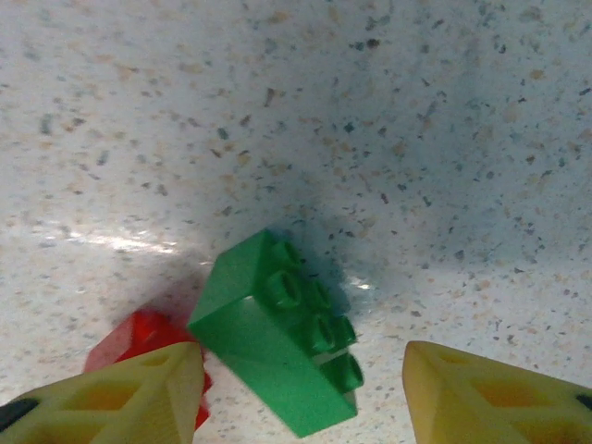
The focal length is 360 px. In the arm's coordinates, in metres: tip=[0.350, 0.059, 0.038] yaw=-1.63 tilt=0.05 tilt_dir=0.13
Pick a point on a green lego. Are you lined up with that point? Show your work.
Green lego: at (262, 316)
Going straight down, the gripper lands at: (302, 360)
Gap right in the picture ≈ -0.009 m
Gap up in the picture ≈ 0.017 m
Picture right, in the arm's axes = (cos(yaw), sin(yaw)) = (cos(-1.63), sin(-1.63)) = (-0.059, -0.998)
Picture up, in the arm's axes = (-sin(yaw), cos(yaw)) = (0.998, -0.059)
Move = gap right · picture right + gap up · picture up = -0.009 · (-0.059, -0.998) + 0.017 · (0.998, -0.059) = (0.017, 0.008) m
Goal = tip + move = (0.350, 0.059) + (0.017, 0.008) = (0.367, 0.067) m
Distance to move = √(0.017² + 0.008²) = 0.019 m
Lined up (within 0.02 m)? 0.019 < 0.02, so yes
